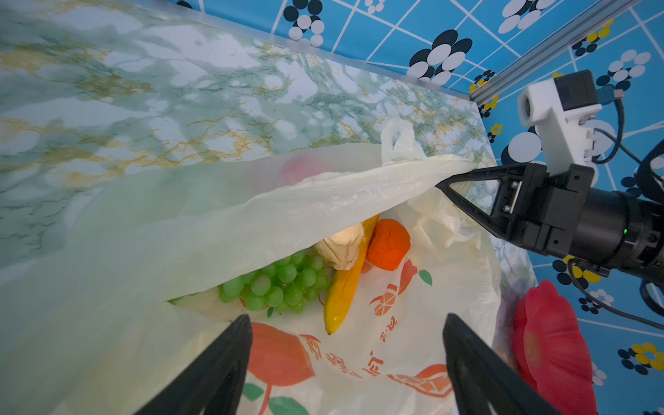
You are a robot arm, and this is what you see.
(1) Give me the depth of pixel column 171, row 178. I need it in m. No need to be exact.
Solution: 0.26 m
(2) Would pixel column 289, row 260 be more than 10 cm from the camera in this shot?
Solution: Yes
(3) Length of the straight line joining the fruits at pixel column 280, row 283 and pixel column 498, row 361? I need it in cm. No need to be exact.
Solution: 23 cm
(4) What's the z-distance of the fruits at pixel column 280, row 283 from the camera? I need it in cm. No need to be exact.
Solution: 26 cm
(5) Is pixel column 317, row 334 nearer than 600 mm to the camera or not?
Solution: Yes
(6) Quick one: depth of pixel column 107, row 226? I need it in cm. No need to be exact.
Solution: 22 cm
